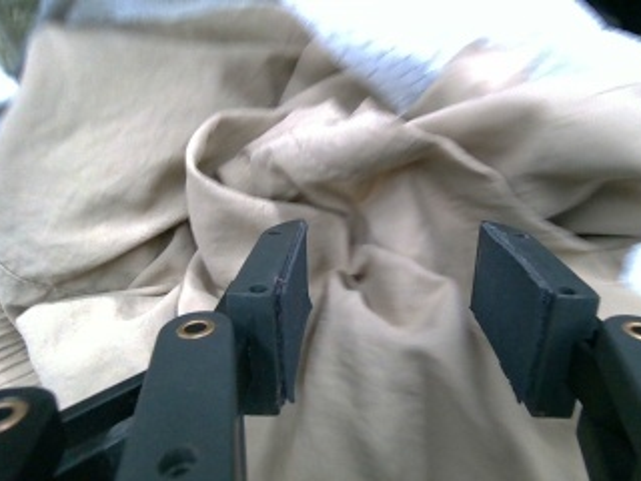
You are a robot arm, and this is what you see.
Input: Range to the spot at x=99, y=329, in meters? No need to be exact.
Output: It's about 0.18 meters away.
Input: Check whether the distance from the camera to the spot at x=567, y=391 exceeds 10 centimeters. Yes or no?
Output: no
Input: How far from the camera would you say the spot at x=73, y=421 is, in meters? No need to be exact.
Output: It's about 0.07 meters away.
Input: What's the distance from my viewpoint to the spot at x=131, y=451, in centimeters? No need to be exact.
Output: Approximately 5 centimeters.
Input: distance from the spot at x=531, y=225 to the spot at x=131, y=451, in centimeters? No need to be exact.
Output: It comes to 15 centimeters.
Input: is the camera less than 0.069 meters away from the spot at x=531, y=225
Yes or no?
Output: no
